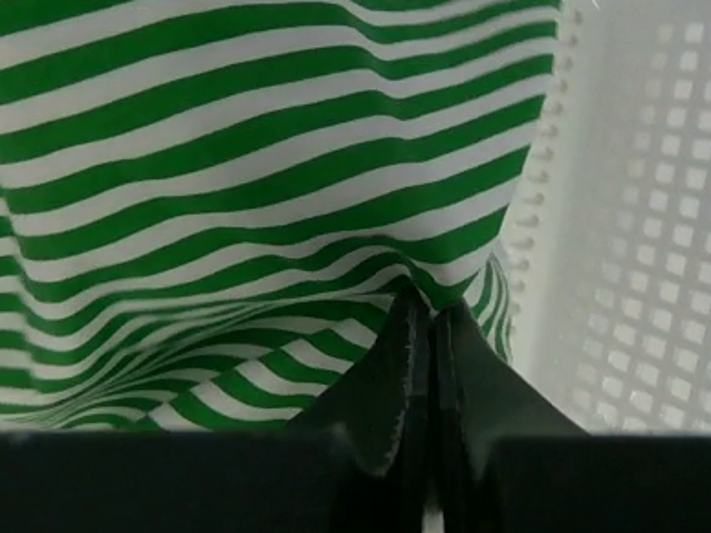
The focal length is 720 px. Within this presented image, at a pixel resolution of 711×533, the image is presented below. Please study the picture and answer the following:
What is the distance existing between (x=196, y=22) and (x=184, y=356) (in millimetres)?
74

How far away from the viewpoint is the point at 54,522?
0.112ft

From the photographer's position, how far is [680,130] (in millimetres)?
249

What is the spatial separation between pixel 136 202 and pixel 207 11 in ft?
0.142

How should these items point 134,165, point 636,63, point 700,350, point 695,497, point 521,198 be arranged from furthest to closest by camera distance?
1. point 521,198
2. point 636,63
3. point 700,350
4. point 134,165
5. point 695,497

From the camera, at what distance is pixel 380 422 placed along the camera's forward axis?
0.084 meters

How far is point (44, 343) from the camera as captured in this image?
0.170 metres

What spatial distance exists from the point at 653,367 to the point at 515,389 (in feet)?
0.627

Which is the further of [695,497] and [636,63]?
[636,63]

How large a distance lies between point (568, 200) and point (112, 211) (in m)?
0.200

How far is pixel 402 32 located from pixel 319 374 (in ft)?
0.284

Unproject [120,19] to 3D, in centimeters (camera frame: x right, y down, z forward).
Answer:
(-4.8, -5.1, 15.1)

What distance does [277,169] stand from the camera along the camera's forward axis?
0.158m

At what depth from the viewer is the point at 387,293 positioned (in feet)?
0.535

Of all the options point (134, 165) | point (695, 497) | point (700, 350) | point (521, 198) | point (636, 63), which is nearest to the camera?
point (695, 497)

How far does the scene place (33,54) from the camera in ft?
0.491

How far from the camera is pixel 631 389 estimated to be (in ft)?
0.882

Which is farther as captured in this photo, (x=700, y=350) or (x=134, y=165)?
(x=700, y=350)

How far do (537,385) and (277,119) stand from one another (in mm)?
200

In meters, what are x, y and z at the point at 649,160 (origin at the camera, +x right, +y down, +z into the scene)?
(0.112, -0.040, 0.261)

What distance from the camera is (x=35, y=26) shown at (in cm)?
14.9

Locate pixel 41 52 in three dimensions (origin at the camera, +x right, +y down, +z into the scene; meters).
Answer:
(-0.063, -0.043, 0.150)

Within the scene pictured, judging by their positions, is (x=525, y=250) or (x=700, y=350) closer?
(x=700, y=350)
